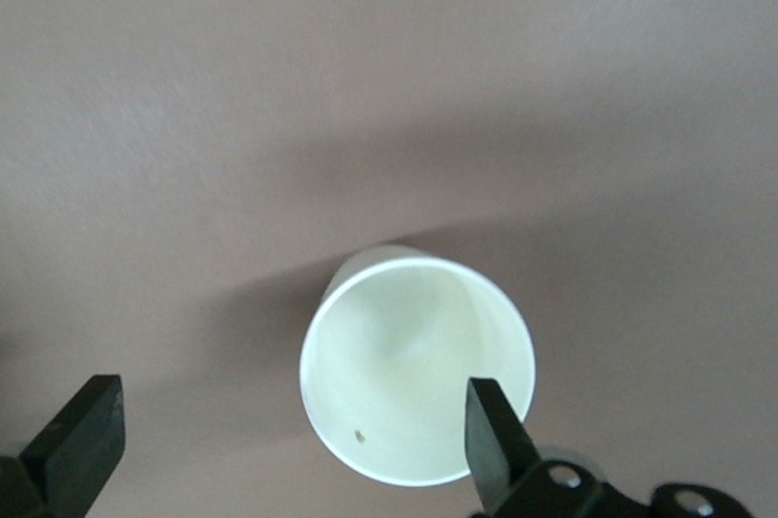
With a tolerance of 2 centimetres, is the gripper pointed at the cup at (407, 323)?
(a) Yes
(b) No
b
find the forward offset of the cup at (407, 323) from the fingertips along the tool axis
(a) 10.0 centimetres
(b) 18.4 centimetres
a
